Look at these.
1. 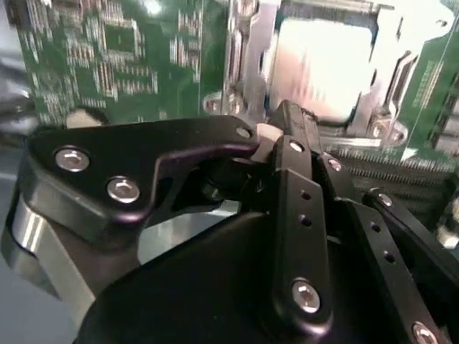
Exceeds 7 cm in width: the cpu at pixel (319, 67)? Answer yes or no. No
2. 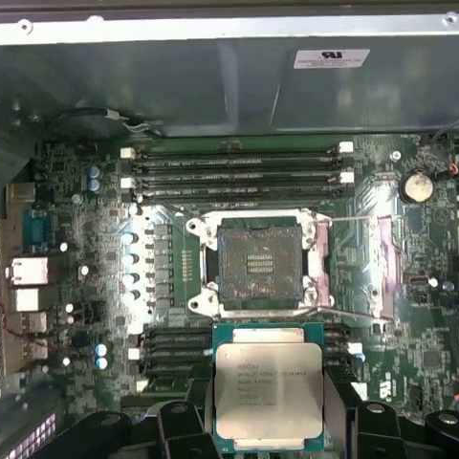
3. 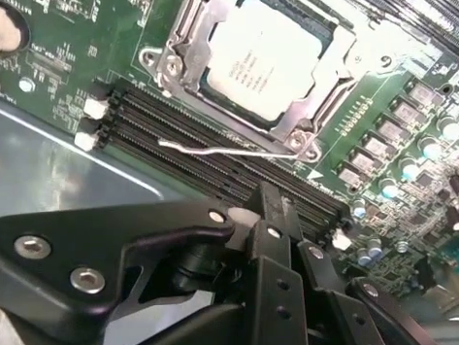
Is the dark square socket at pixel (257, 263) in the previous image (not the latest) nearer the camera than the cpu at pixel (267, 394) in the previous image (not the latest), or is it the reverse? The cpu
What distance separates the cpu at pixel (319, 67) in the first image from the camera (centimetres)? ~15.7 cm
